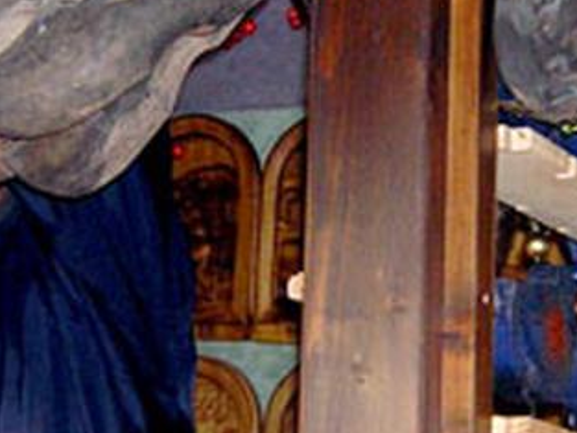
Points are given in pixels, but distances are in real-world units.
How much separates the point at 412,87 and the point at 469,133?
11 centimetres

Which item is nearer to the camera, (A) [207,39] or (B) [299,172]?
(A) [207,39]

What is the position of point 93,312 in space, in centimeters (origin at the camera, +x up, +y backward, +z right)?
(-16, -393, -32)

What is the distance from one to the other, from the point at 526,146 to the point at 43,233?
124 centimetres

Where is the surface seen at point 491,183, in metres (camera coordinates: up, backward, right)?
(0.04, -2.53, 0.22)

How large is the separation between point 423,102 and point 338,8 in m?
0.14

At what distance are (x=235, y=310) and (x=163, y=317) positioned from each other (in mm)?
1470

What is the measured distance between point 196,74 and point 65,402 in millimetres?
1698

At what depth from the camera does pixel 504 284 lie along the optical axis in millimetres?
3070

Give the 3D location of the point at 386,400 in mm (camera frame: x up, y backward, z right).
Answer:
(-185, -2357, 98)

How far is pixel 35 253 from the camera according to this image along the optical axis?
3885 millimetres

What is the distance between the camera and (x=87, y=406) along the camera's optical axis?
3855mm

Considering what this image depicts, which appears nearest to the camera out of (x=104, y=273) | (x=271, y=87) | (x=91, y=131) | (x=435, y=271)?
(x=435, y=271)

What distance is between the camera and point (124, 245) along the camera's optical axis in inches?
156

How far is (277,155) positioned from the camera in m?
5.46

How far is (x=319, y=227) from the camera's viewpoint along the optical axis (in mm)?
2417

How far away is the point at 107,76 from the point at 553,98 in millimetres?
530

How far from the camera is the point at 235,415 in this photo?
213 inches

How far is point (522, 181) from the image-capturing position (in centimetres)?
305

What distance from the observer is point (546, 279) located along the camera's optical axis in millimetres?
3200

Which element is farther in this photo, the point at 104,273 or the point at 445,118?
the point at 104,273

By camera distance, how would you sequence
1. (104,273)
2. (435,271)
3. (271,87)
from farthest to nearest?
(271,87) > (104,273) > (435,271)
